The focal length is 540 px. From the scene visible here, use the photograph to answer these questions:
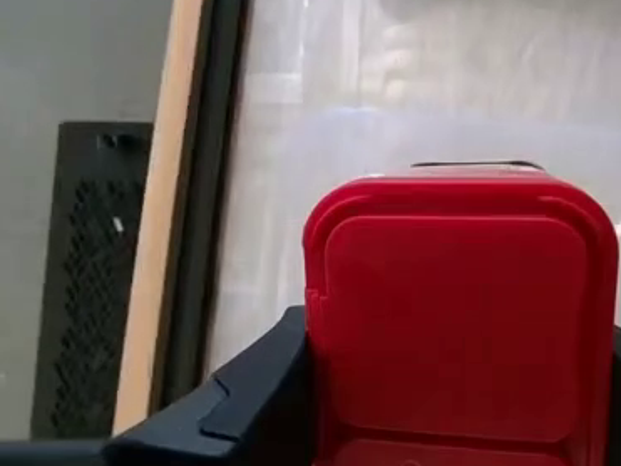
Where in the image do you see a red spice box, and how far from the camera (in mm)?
[461, 356], 78 mm

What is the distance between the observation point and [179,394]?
284mm

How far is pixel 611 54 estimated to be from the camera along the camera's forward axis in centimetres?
27.0

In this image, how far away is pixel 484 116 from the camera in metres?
0.278

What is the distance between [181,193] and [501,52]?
0.186 m

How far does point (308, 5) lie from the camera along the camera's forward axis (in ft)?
0.988

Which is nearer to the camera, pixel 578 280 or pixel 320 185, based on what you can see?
pixel 578 280

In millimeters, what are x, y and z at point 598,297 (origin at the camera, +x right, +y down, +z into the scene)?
(41, 9, 72)

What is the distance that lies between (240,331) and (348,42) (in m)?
0.164

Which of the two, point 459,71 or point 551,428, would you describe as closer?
point 551,428

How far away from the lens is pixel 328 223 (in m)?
0.082

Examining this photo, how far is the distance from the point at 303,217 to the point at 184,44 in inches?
4.46

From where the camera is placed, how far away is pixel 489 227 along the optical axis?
7.3 cm

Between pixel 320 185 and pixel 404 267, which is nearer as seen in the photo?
pixel 404 267

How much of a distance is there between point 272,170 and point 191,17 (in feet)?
0.306

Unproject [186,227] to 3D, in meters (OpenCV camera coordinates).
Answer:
(-0.064, -0.003, 0.299)

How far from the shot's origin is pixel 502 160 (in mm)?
274

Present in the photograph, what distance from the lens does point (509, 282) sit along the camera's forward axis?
7.4cm
